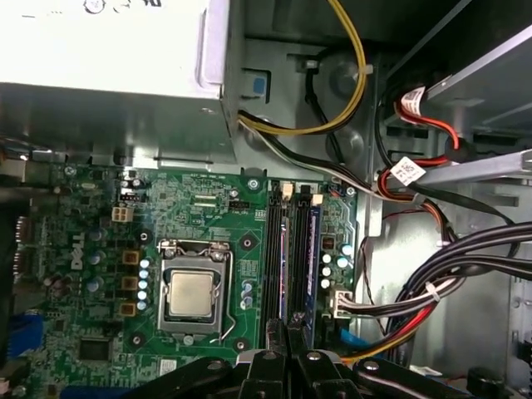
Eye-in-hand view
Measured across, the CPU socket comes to 2 inches.
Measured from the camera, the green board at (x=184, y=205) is 9 inches away.
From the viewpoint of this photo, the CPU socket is 9 inches away.
